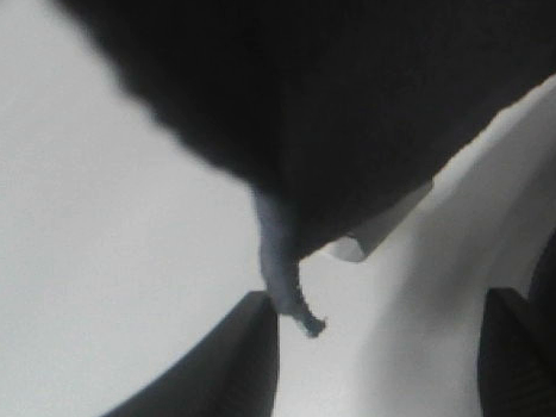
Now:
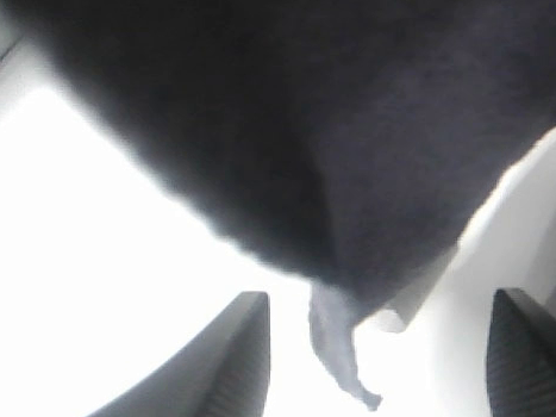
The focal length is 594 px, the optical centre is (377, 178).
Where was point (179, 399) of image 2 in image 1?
on the gripper
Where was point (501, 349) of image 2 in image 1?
on the gripper
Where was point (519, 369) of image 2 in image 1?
on the gripper
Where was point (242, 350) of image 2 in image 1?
on the gripper
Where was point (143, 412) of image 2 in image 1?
on the gripper
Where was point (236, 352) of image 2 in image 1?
on the gripper
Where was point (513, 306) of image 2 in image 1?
on the gripper
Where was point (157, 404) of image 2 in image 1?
on the gripper
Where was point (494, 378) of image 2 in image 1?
on the gripper
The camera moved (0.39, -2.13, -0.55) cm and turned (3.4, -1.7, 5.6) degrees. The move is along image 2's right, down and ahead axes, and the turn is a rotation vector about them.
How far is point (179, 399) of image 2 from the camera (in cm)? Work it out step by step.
Match in image 1: it moves with the camera, so can't triangulate
Depth by eye ≈ 7.7 cm
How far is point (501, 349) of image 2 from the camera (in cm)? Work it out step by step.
Match in image 1: it moves with the camera, so can't triangulate
Depth by eye ≈ 11.0 cm
